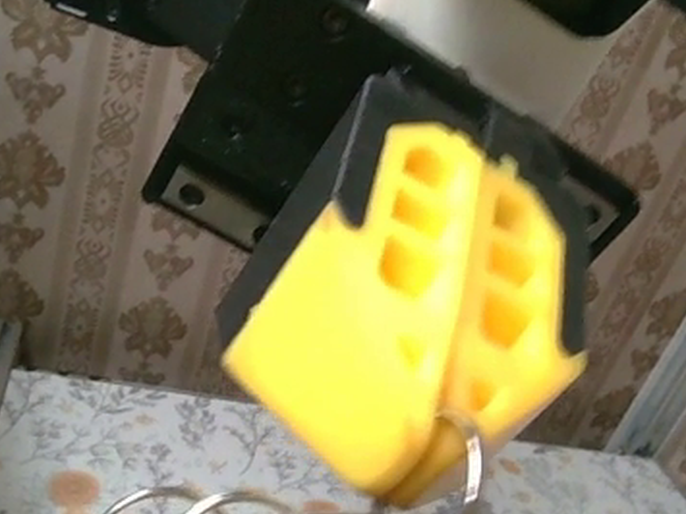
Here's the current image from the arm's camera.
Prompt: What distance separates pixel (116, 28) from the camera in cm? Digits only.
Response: 23.4

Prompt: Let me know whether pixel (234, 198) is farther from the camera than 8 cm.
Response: Yes.

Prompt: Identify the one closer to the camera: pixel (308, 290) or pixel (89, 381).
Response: pixel (308, 290)

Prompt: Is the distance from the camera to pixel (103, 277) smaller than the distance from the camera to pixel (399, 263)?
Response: No.

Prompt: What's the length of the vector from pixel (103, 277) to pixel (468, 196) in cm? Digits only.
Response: 63.5

